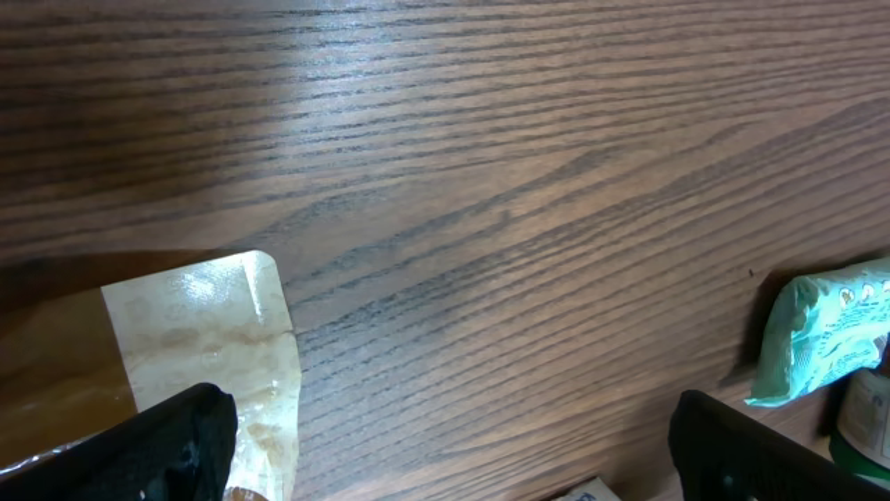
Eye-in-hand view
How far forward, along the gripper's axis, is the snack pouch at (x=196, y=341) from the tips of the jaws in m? 0.032
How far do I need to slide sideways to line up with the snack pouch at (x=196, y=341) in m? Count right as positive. -0.070
